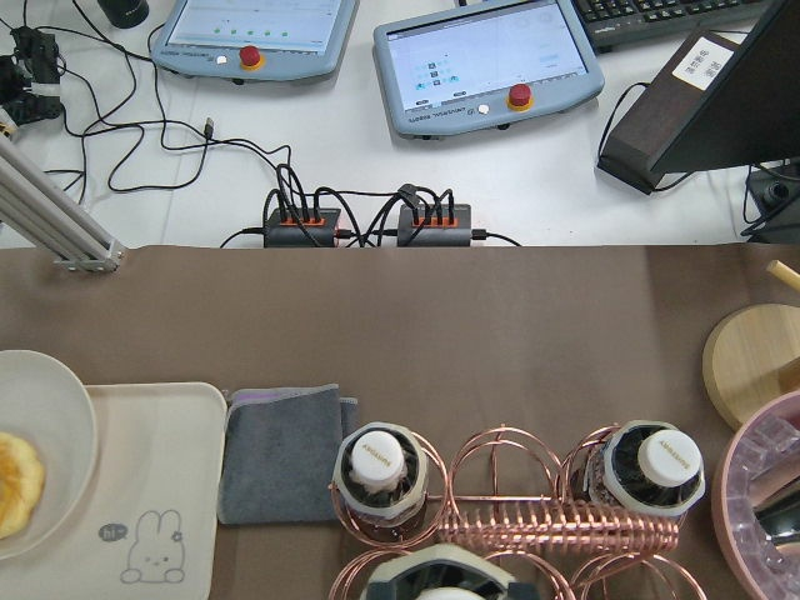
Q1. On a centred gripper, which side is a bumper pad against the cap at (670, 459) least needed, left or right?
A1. left

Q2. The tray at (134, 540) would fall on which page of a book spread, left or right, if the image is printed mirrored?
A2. right

